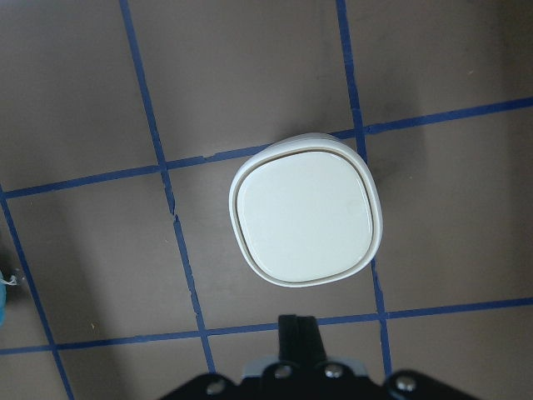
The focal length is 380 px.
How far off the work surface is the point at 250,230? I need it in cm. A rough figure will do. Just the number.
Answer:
13
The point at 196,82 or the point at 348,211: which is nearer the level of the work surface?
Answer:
point at 196,82
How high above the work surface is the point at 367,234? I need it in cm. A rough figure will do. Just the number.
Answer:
13
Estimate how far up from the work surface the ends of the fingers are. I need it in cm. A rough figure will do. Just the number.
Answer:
32
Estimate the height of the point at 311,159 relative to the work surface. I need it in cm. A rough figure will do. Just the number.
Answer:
13
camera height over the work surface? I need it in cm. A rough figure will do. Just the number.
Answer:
46
